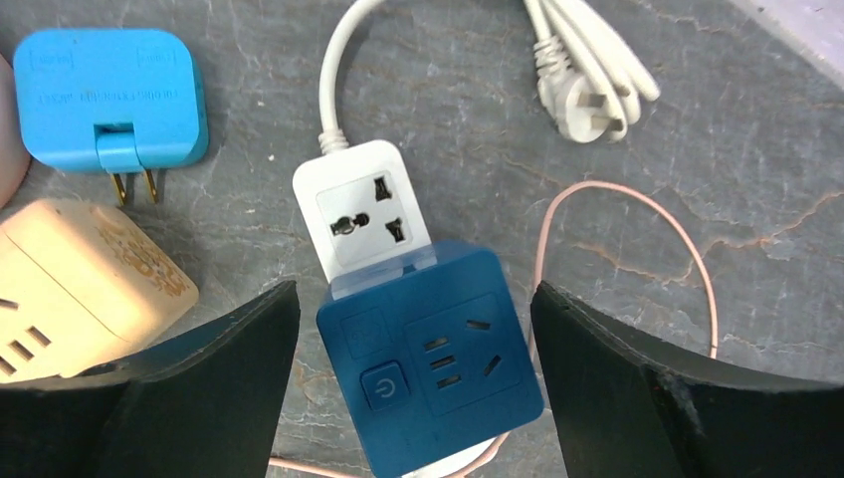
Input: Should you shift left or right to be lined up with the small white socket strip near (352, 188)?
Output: left
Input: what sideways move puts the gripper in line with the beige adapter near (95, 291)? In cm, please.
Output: left: 10.4
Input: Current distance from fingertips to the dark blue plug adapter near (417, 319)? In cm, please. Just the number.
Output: 2.1
